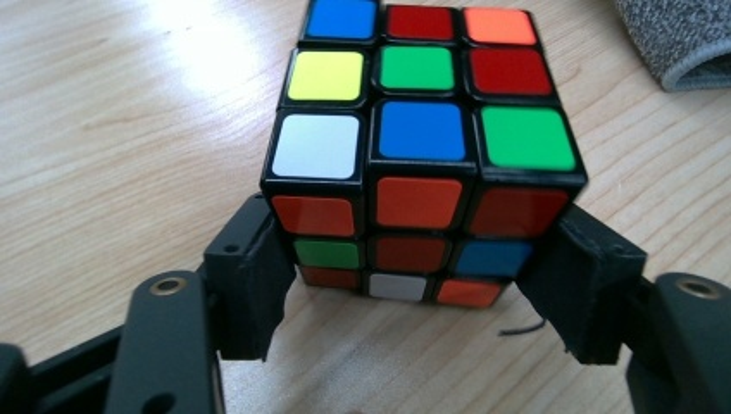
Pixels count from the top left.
Does the spot at x=481, y=332 sit beyond the 6.5 centimetres mark from the camera? Write 1 for yes and 0 for no. Answer: 1
Depth estimate for the spot at x=81, y=323, please. Answer: about 11 centimetres
which one closer to camera, the spot at x=392, y=59 or the spot at x=549, y=363? Answer: the spot at x=392, y=59
From the camera, how far is the spot at x=202, y=354? Answer: about 5 centimetres
Say which is nearer to the lens: the spot at x=137, y=102 or the spot at x=373, y=138. Answer: the spot at x=373, y=138
How far apart, point to point, are the spot at x=392, y=59 and the spot at x=202, y=354? Answer: about 6 centimetres
Now find how far the spot at x=81, y=323 is from the spot at x=481, y=332. Answer: about 11 centimetres
